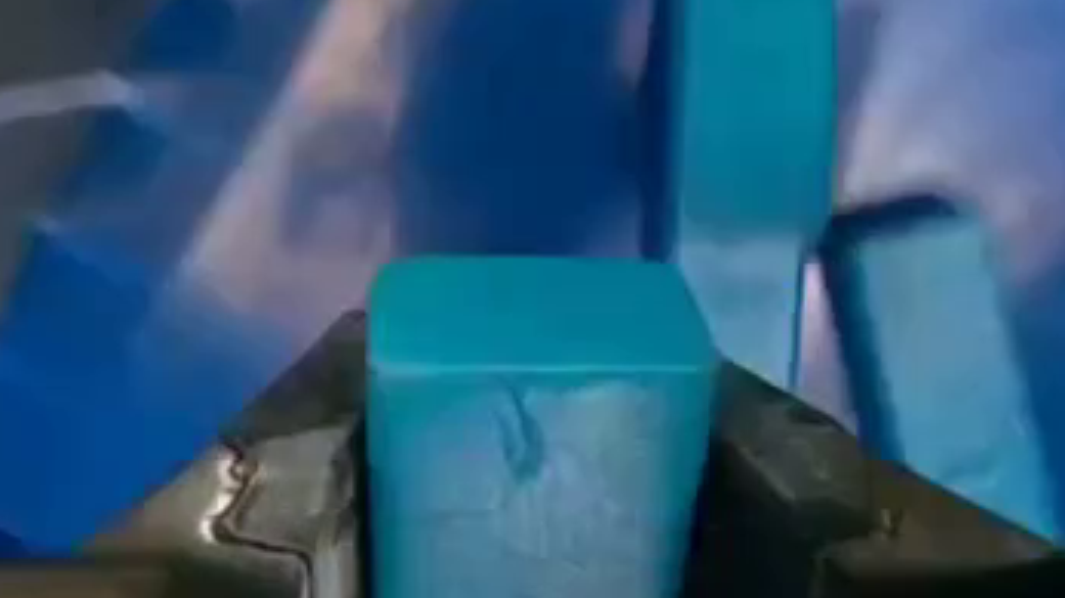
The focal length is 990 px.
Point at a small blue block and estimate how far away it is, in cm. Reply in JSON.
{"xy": [937, 381], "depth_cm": 18.2}
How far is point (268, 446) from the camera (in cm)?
7.2
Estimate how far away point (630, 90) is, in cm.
19.6
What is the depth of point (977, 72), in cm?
18.9
